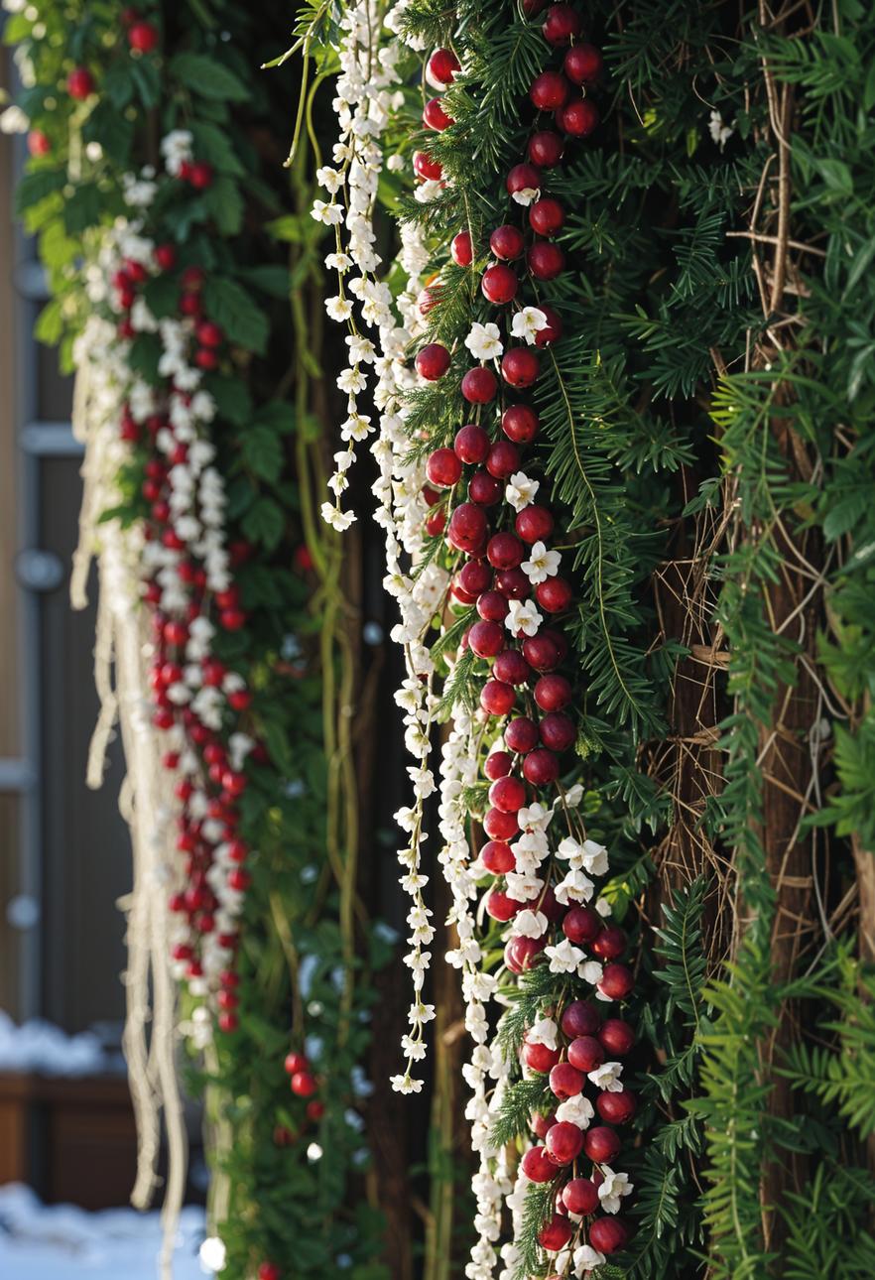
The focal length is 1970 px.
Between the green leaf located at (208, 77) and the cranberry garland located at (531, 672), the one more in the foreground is the cranberry garland.
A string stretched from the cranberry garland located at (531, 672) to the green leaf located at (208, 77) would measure 56.3 centimetres.
